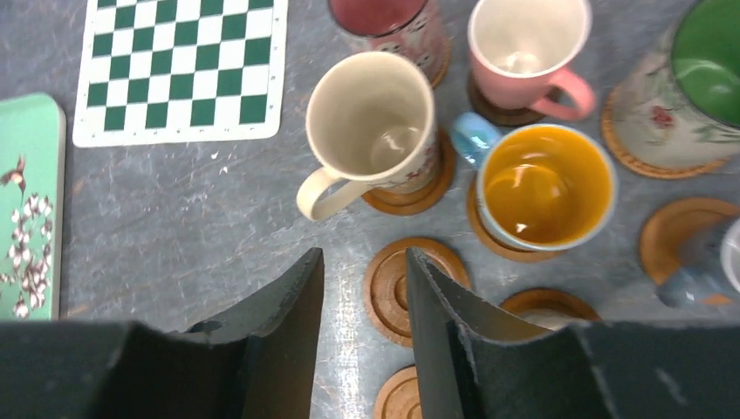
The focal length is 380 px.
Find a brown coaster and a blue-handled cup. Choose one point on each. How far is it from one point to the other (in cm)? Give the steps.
Brown coaster: pixel (692, 214), depth ≈ 32.2 cm
Blue-handled cup: pixel (545, 181), depth ≈ 34.8 cm
Difference in the image plane ≈ 11.9 cm
Depth difference = 34.8 − 32.2 = 2.6 cm
Total distance = √(difference in the image plane² + depth difference²) = √(11.9² + 2.6²) = 12.2 cm
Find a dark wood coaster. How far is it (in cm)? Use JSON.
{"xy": [502, 117], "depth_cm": 37.2}
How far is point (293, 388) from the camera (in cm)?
8.6
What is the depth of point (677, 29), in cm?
24.0
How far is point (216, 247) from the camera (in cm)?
45.6
